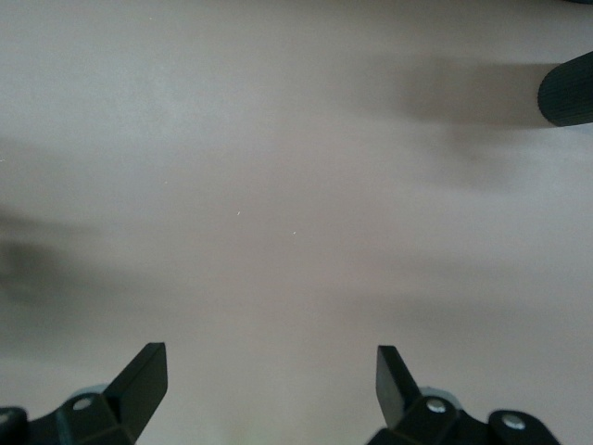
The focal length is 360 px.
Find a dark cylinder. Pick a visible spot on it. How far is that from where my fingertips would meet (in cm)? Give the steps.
Where the fingertips would meet: pixel (275, 354), depth ≈ 16.4 cm
Dark cylinder: pixel (565, 95), depth ≈ 48.2 cm
Forward = object depth − fingertip depth = 48.2 − 16.4 = 31.8 cm
Right of the fingertips ≈ 37.3 cm
Down from the fingertips ≈ -23.5 cm
Distance = √(forward² + right² + down²) = √(31.8² + 37.3² + (-23.5)²) = 54.4 cm
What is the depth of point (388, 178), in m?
0.584
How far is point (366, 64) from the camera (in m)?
0.556
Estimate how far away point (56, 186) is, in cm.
60.2
